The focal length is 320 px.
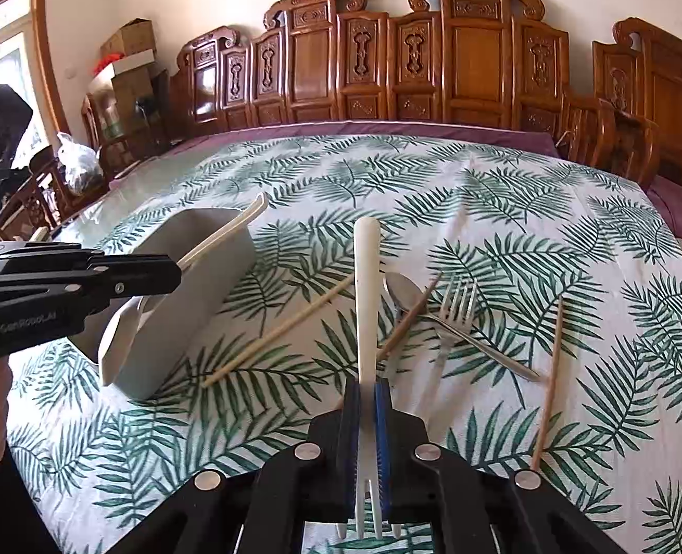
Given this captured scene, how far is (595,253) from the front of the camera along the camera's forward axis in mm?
273

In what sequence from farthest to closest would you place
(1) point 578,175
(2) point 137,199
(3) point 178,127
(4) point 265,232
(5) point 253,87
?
(3) point 178,127 → (5) point 253,87 → (2) point 137,199 → (1) point 578,175 → (4) point 265,232

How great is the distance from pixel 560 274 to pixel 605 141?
484 millimetres

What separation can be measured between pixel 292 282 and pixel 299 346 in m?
0.08

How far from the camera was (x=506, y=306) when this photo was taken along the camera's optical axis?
9.42 inches

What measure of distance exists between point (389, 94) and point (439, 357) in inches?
48.27

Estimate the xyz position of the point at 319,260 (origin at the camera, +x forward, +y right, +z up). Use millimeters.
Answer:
(321, -21, 17)

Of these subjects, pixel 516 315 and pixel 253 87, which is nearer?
pixel 516 315

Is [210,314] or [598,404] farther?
[210,314]

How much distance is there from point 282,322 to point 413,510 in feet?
0.70

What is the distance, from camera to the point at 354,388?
0.368 ft

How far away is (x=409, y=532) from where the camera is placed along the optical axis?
5.06 inches

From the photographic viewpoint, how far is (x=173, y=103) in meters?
1.64

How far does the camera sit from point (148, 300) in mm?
163

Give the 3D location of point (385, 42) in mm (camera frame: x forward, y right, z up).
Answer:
(1037, 154, 959)

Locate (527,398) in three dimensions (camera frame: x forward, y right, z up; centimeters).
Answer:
(17.6, 12.3, -7.9)

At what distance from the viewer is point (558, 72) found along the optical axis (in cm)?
79.1

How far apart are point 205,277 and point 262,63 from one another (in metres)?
1.51

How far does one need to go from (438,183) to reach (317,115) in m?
1.10

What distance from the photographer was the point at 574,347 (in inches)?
7.74

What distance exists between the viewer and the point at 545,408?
6.52 inches

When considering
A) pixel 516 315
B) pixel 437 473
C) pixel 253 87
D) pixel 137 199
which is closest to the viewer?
pixel 437 473

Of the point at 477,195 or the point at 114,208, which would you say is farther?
the point at 114,208
